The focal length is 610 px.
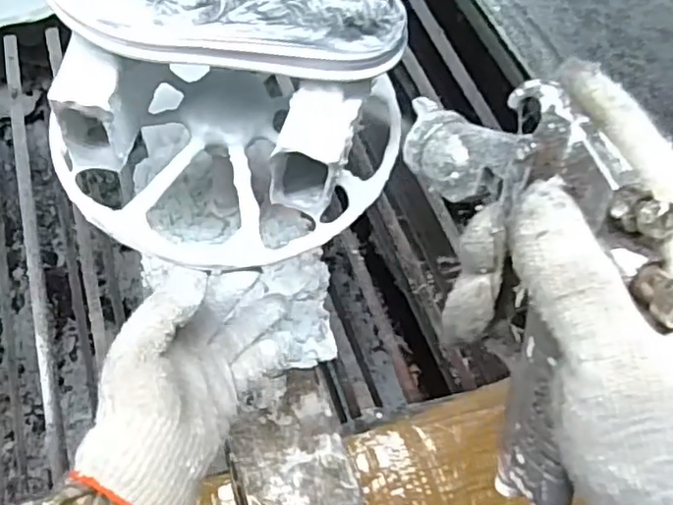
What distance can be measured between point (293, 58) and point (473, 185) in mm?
160

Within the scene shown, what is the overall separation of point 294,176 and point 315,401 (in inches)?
10.21

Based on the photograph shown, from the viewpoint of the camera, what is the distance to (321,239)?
1.499 feet

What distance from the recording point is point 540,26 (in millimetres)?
716

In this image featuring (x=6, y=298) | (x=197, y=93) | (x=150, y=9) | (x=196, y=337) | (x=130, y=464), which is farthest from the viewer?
(x=6, y=298)

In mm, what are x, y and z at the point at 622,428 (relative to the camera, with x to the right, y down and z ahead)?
(86, 54, 211)

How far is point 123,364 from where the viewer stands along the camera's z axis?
337mm

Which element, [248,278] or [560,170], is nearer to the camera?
[560,170]

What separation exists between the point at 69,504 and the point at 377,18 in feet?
1.102

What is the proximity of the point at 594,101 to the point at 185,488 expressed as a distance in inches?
11.06

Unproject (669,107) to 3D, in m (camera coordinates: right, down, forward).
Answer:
(0.291, -0.131, 0.601)

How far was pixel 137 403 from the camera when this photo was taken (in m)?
0.332

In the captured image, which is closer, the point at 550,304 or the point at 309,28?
the point at 550,304

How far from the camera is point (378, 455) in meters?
0.640

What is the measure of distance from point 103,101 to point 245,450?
365 millimetres

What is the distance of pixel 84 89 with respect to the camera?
0.385 metres

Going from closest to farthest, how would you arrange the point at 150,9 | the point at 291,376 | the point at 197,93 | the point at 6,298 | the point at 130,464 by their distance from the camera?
the point at 130,464 → the point at 150,9 → the point at 197,93 → the point at 291,376 → the point at 6,298

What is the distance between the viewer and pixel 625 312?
0.213m

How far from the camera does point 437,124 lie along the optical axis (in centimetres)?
28.3

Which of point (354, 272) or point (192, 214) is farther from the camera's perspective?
point (354, 272)

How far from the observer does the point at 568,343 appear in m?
0.218

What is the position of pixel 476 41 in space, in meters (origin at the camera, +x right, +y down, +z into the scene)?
(0.207, -0.320, 0.963)

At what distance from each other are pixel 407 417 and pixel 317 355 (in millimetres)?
109
